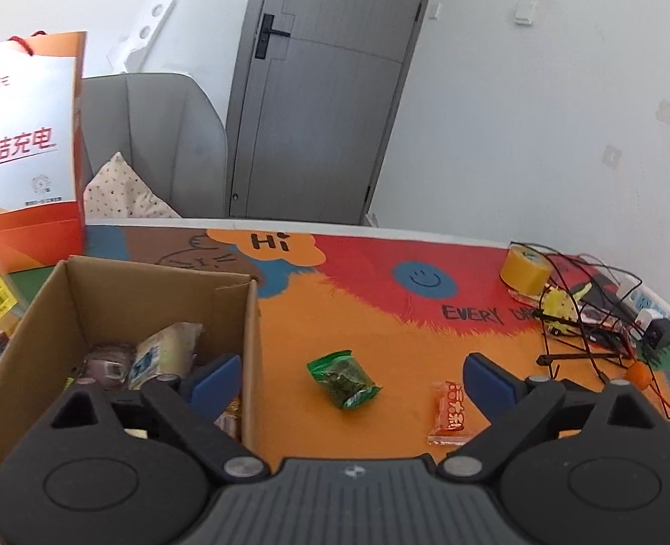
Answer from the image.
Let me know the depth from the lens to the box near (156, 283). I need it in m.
It's about 0.249 metres away.

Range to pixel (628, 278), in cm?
It's about 58.0 centimetres away.

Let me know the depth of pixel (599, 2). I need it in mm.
Pixel (599, 2) sits about 633 millimetres away.

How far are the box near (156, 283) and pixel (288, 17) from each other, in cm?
I'd say 173.3 centimetres.

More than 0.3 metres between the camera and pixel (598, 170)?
Yes.

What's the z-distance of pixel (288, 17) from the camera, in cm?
Depth: 147.5 centimetres.

